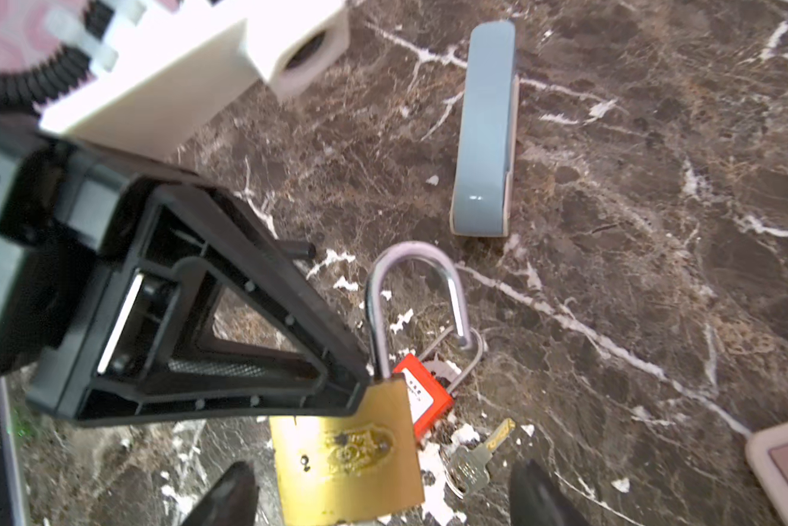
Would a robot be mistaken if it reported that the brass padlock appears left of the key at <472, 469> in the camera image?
no
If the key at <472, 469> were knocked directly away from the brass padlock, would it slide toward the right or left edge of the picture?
right
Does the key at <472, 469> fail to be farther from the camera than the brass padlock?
no
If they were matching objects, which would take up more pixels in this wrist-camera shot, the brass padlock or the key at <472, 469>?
the brass padlock
